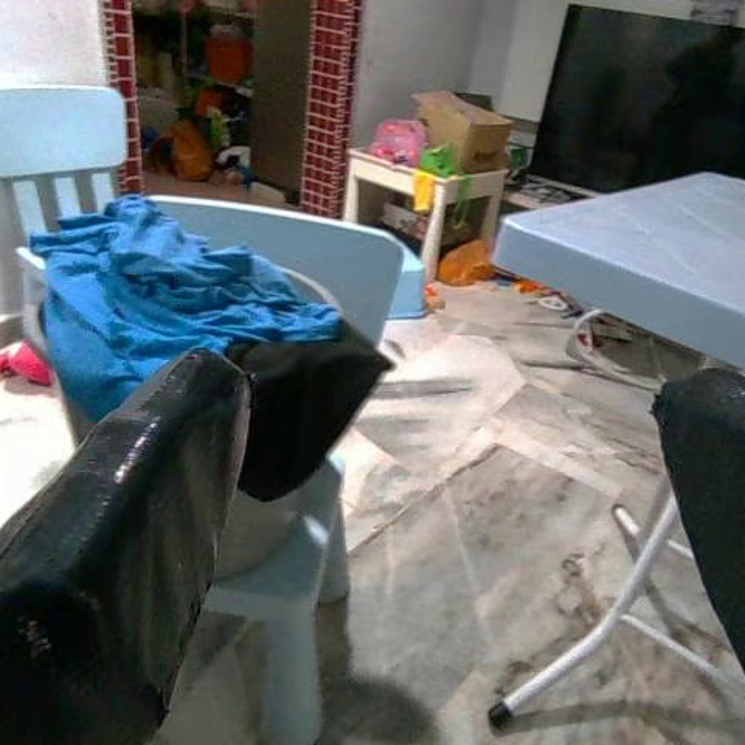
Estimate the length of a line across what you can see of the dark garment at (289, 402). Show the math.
Actual span ≈ 12.8 cm
Opposite edges: (229, 355), (338, 440)
Span in pixels = √((338 − 229)² + (440 − 355)²) = 138 px
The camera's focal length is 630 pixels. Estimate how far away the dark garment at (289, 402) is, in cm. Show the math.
Depth = focal length × actual span / span in pixels = 630 × 12.8 / 138 = 58.4 cm
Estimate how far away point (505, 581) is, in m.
1.19
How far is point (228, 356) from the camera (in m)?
0.56
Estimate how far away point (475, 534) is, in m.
1.29
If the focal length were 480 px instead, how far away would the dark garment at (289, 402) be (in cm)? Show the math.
Depth = focal length × actual span / span in pixels = 480 × 12.8 / 138 = 44.5 cm
